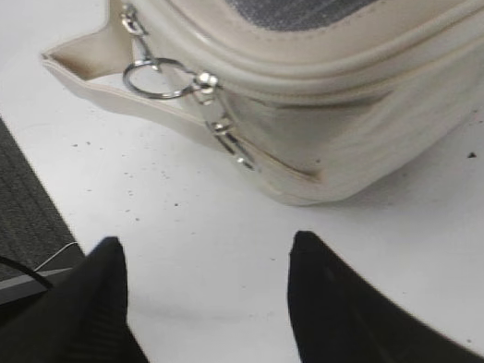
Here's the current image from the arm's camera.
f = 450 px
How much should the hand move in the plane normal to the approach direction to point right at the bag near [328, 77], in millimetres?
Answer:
32mm right, 48mm up.
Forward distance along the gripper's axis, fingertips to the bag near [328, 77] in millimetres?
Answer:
18mm.
